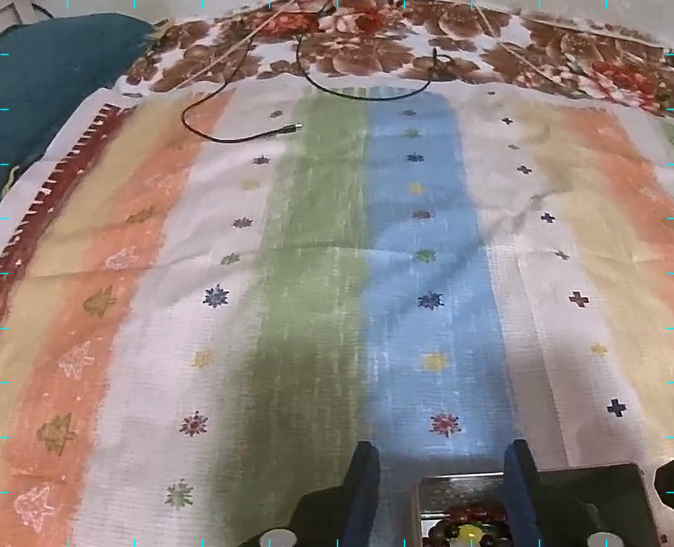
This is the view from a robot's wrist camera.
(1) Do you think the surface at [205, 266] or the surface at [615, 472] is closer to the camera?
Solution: The surface at [615, 472].
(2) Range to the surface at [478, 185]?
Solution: 21 inches.
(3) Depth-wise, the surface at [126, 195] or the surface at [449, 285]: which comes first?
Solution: The surface at [449, 285].
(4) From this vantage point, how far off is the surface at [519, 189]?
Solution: 20 inches.
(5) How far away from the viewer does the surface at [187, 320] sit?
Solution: 15 inches.
